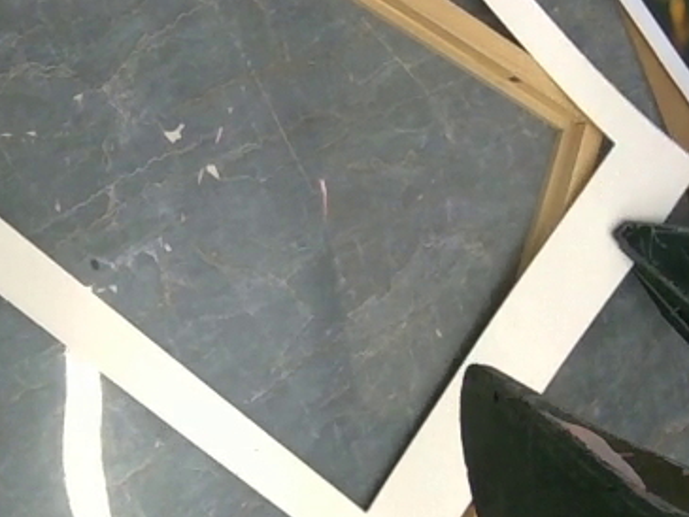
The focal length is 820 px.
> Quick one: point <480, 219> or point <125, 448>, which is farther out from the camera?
That would be point <480, 219>.
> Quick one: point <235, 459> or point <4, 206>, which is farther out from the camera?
That would be point <235, 459>.
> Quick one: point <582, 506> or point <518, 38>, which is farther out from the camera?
That would be point <518, 38>.
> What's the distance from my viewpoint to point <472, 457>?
Its depth is about 144 millimeters.
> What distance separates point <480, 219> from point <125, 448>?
It comes to 233 millimeters.
